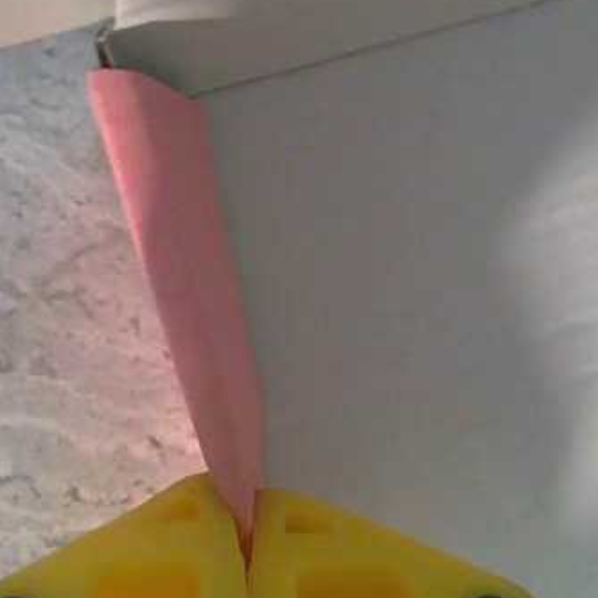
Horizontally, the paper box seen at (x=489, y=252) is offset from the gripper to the right.
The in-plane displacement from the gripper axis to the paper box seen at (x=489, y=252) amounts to 3.9 cm to the right and 2.4 cm up.
